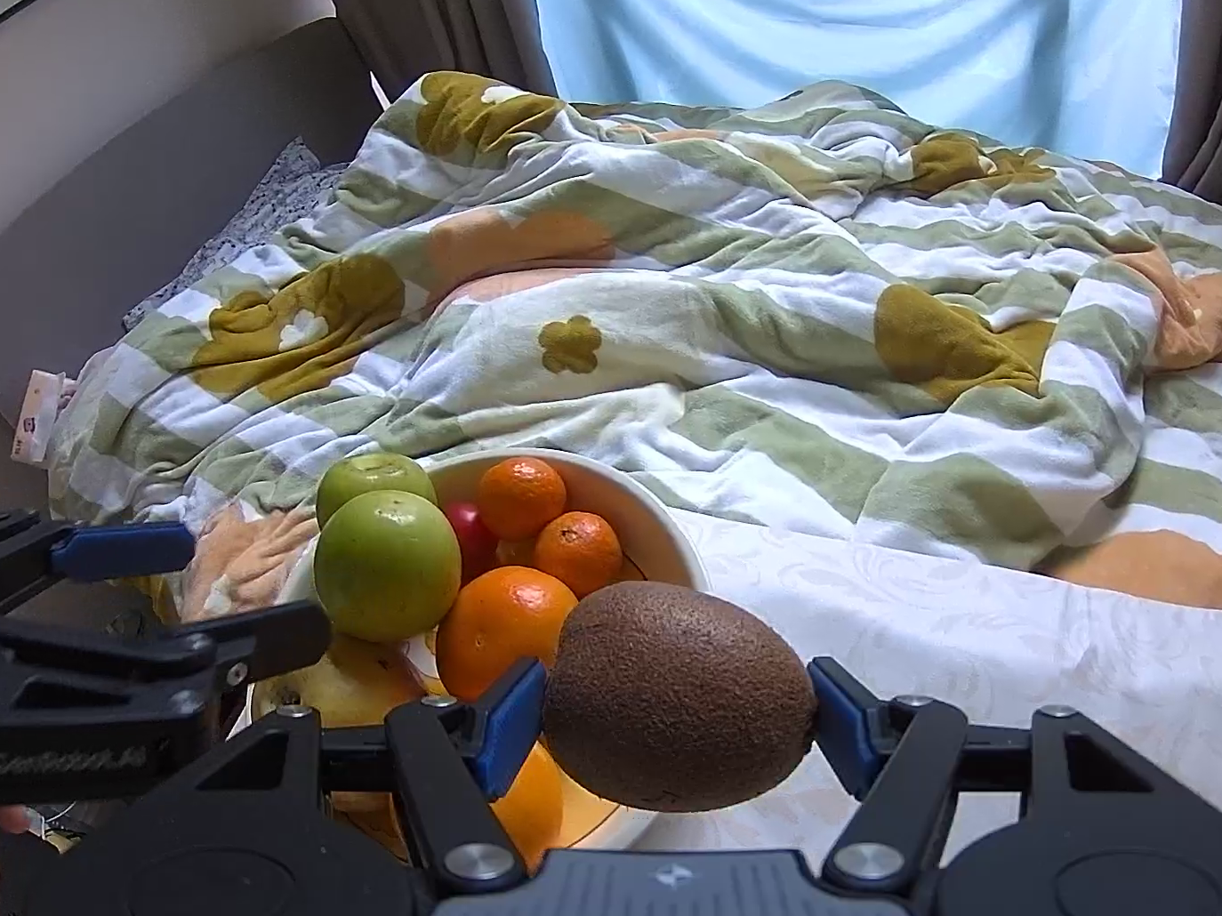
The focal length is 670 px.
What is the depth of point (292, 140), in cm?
101.7
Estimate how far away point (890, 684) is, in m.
0.225
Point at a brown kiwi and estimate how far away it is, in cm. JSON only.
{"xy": [674, 702], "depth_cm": 11.7}
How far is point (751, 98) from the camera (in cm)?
115.9
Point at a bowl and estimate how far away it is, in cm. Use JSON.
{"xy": [655, 545], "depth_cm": 24.9}
